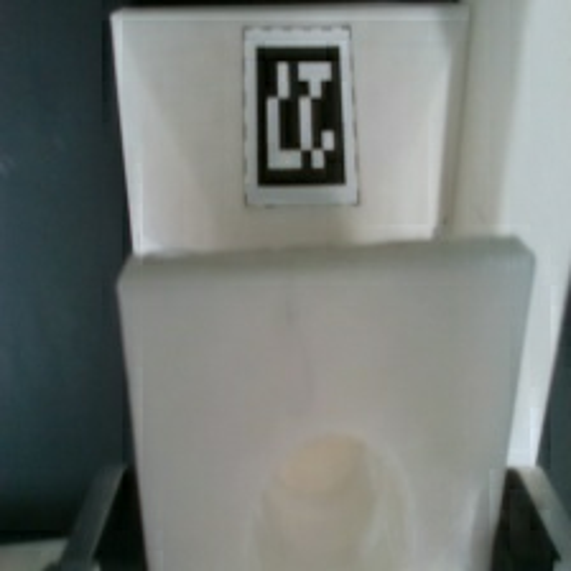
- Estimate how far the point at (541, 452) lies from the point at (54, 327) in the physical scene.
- 17 cm
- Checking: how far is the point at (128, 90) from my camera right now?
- 11 cm
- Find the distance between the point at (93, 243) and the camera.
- 12 cm
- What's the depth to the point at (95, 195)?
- 11 cm
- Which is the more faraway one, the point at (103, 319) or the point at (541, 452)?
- The point at (541, 452)
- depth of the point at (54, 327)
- 12 cm
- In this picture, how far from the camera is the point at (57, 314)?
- 12 cm
